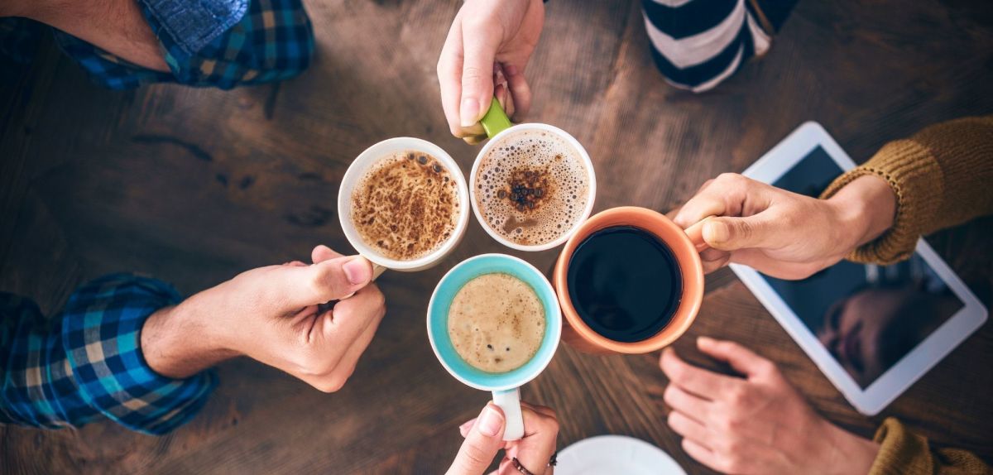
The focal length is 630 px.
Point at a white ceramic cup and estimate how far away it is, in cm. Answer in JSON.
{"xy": [356, 181], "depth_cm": 41.1}
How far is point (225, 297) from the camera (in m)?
0.427
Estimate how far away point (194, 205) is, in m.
0.520
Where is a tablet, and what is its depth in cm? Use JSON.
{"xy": [860, 297], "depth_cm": 51.1}
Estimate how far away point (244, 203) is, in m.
0.516
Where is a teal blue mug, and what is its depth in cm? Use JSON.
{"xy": [473, 374], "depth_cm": 39.7}
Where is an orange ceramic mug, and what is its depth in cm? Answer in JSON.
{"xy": [685, 265], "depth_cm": 38.5}
